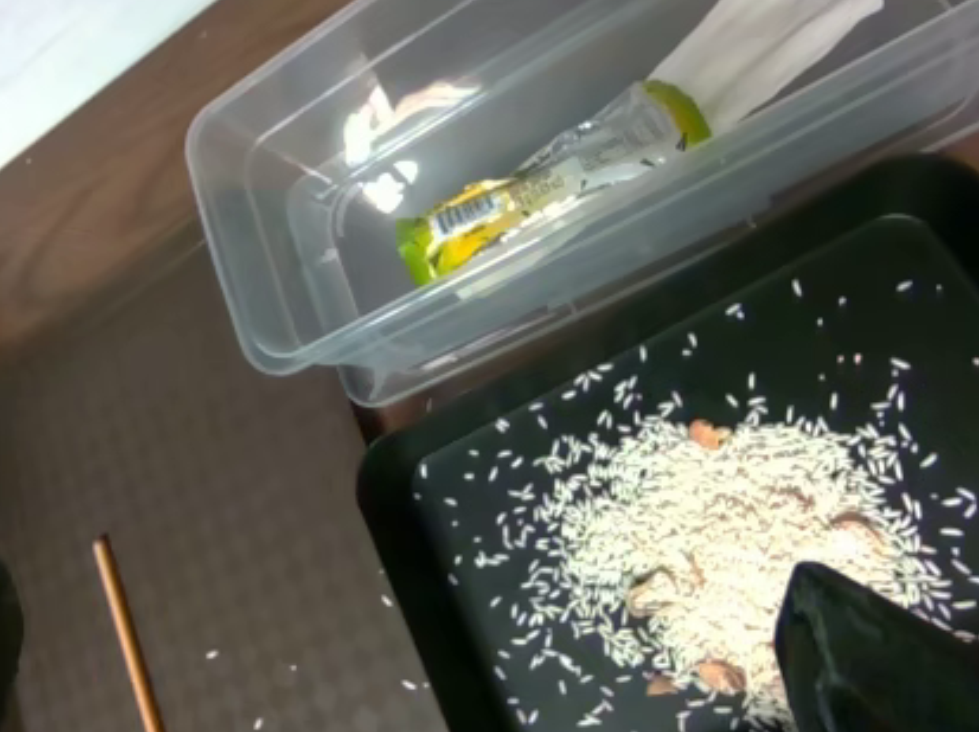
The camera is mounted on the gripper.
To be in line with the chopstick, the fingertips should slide 17.2 centimetres to the left.
